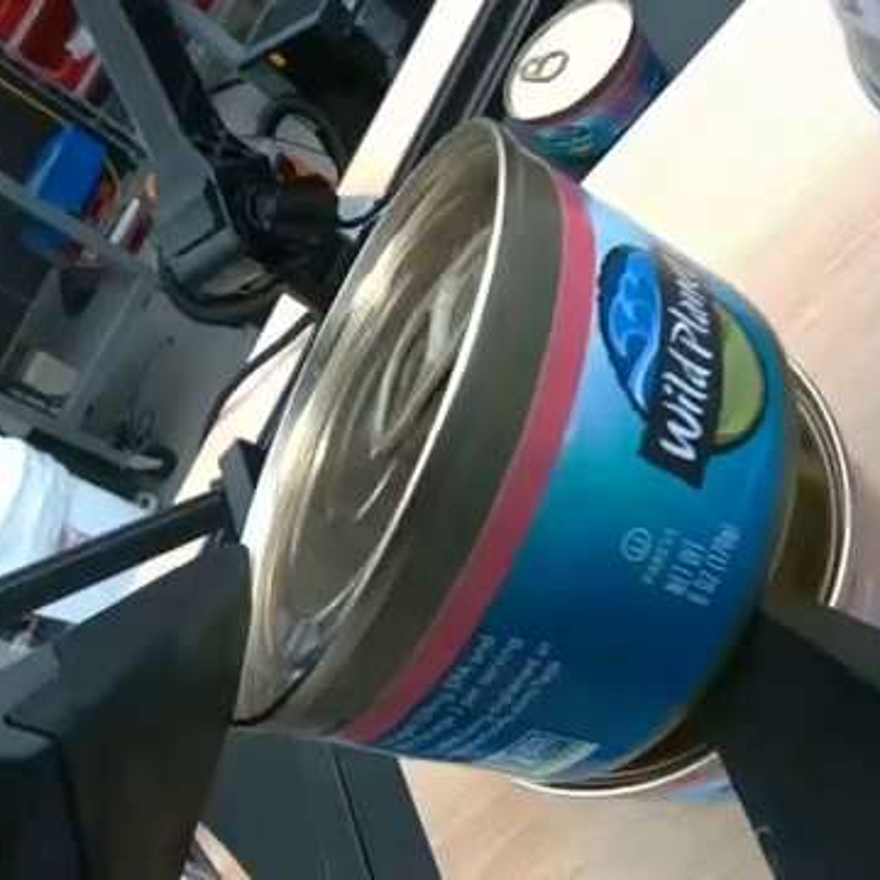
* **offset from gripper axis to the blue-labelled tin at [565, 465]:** 0 inches right, 1 inch up
